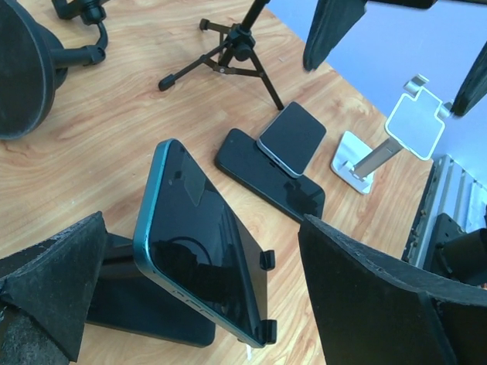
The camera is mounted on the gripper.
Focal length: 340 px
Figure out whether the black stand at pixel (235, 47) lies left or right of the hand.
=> Right
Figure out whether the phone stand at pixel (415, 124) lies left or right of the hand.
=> Right
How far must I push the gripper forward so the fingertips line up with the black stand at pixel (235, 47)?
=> About 31.9 centimeters
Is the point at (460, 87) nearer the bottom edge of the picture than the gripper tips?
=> No
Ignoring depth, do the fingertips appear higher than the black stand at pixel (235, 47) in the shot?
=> No
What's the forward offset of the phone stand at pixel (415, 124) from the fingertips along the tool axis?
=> About 22.3 centimeters
